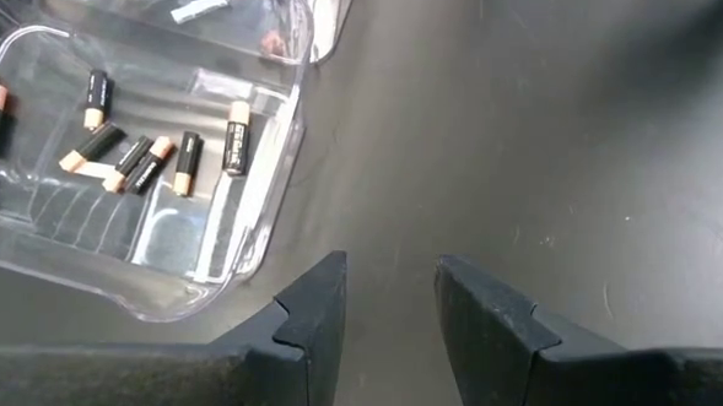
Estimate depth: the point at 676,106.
Looks like 31.8 cm.
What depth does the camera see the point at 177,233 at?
The point at 177,233 sits about 27.1 cm away.
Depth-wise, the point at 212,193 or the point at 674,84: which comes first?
Should be the point at 212,193.
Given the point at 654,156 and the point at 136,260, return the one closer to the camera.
The point at 136,260 is the nearer one.
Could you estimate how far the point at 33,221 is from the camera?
26.5 cm from the camera.
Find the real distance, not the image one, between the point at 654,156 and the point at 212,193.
About 33.5 cm apart.
